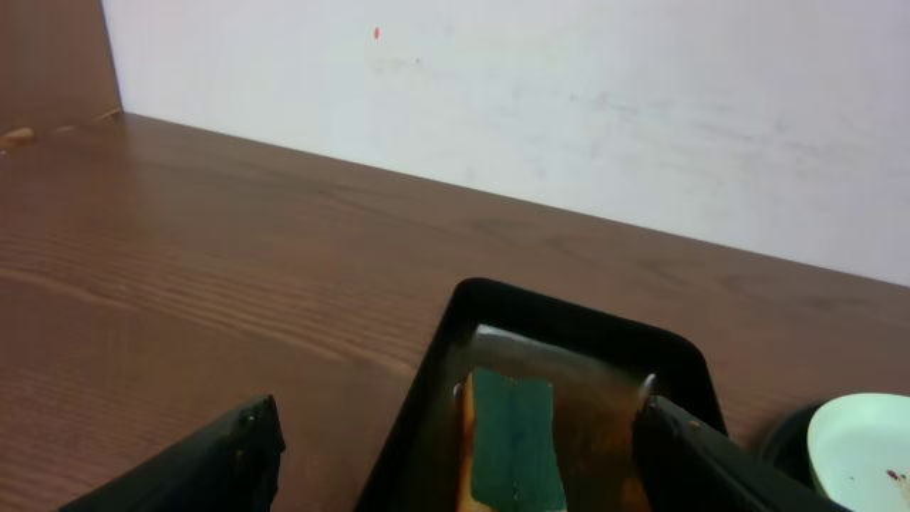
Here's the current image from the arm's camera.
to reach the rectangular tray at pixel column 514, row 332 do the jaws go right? Yes.
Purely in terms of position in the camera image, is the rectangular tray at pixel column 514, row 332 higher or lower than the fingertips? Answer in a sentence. The rectangular tray at pixel column 514, row 332 is higher in the camera image.
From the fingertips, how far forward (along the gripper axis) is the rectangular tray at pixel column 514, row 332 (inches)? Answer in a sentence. The approach depth from the fingertips to the rectangular tray at pixel column 514, row 332 is about 9 inches.
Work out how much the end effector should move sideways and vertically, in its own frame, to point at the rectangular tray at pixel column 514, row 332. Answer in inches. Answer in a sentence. Aligning the claw with the rectangular tray at pixel column 514, row 332 in the gripper frame takes 2 inches right and 6 inches down.
